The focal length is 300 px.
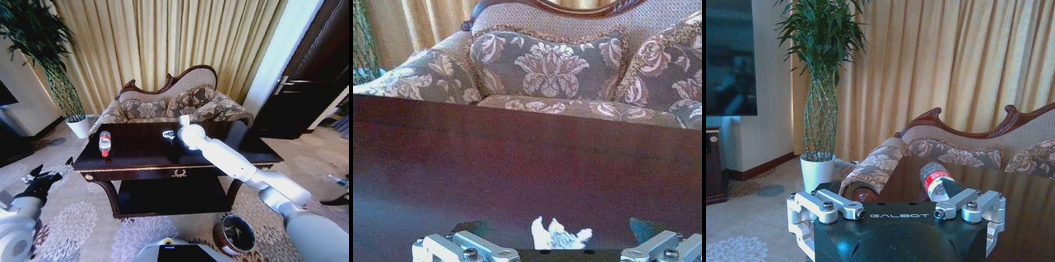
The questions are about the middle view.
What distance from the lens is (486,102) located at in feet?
4.46

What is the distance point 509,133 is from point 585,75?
0.99 metres

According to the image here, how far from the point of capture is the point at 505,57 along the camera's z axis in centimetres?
135.2

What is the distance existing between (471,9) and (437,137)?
6.532 ft

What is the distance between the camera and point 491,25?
1513mm

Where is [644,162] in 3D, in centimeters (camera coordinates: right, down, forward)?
(12.9, 3.5, 32.3)

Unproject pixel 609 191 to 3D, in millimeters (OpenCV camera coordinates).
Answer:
(82, 59, 291)

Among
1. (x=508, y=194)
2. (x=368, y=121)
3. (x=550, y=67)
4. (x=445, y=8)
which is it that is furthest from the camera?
(x=445, y=8)

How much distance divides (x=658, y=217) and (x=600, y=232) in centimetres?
5.7

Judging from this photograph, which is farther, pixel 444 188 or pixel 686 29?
pixel 686 29

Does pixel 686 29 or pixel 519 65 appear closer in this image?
pixel 686 29

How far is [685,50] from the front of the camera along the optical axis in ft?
3.74

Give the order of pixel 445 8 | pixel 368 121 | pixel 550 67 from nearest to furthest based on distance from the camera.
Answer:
pixel 368 121 < pixel 550 67 < pixel 445 8

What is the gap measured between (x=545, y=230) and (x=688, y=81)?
1120 millimetres

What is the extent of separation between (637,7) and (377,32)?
1.99m

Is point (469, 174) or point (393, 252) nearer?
point (393, 252)

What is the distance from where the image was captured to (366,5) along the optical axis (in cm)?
236.0

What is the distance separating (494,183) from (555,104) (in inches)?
39.66

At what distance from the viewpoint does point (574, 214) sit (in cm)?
26.9

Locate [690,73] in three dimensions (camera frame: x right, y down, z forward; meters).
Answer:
(0.629, -0.223, 1.139)

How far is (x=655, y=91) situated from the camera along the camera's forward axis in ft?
3.91

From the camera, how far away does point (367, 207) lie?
298mm

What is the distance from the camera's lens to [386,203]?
30.0 centimetres
